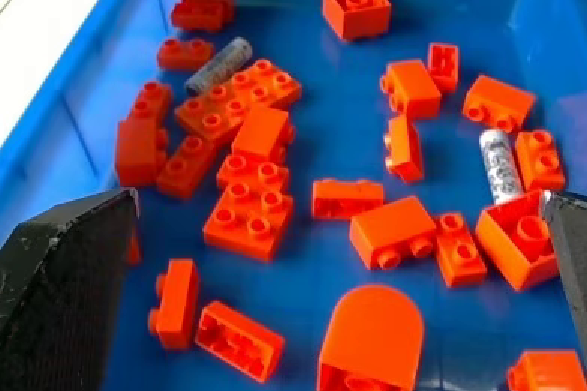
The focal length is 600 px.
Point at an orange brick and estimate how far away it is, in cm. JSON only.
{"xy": [409, 86], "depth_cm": 29.7}
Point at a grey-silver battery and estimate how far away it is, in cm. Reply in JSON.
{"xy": [232, 57], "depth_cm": 31.7}
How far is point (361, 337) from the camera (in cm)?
19.0
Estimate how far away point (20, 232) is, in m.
0.073
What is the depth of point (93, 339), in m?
0.077
